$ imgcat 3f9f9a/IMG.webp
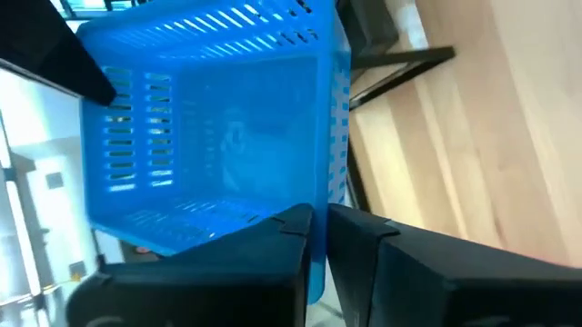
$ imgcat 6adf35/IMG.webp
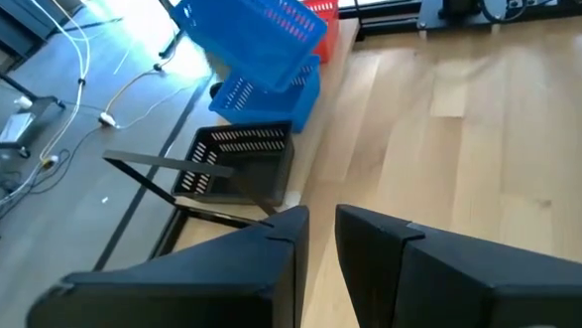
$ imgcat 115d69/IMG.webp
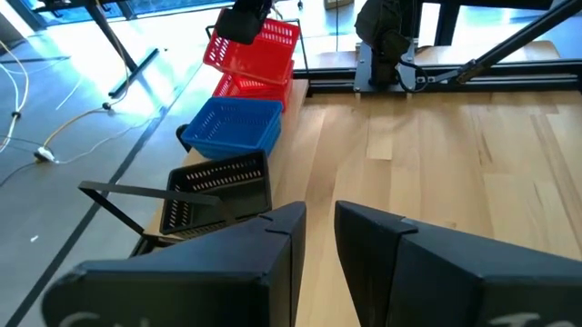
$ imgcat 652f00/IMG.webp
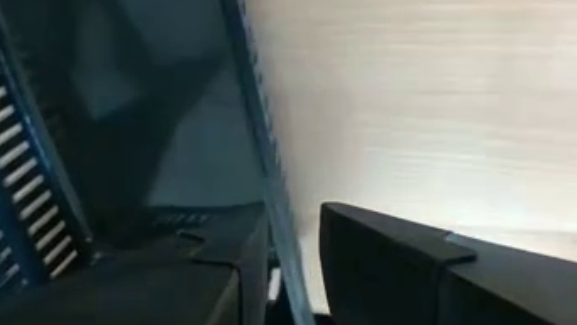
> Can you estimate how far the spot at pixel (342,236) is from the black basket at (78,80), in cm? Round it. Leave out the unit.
13
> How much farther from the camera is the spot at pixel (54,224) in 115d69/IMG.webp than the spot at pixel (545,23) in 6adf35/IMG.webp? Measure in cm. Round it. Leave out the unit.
114
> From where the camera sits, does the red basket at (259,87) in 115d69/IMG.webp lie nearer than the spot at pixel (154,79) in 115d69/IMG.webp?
yes
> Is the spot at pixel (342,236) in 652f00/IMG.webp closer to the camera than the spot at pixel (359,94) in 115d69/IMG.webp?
yes
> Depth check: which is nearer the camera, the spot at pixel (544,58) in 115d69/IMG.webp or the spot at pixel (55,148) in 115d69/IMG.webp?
spot at pixel (544,58) in 115d69/IMG.webp
